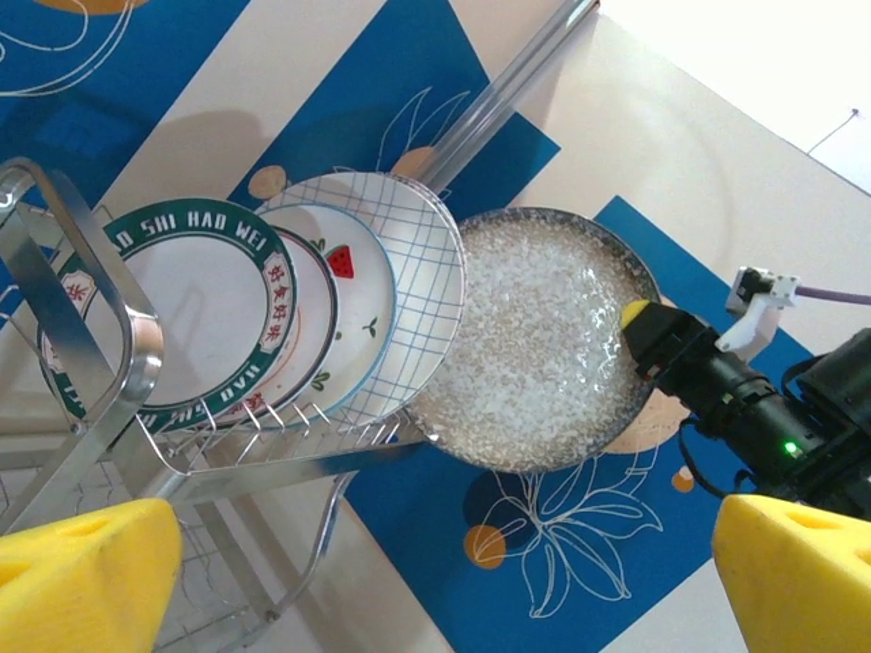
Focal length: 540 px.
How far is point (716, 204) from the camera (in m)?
0.707
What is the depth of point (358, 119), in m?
0.680
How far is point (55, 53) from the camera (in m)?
0.417
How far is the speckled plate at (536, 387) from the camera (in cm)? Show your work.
Actual span ≈ 26.4 cm
Edges: (510, 471), (580, 218)
Apparent span = sqrt((580 - 510)^2 + (471 - 218)^2) = 263 px
Depth = focal length * actual span / apparent span = 540 * 26.4 / 263 = 54.2 cm
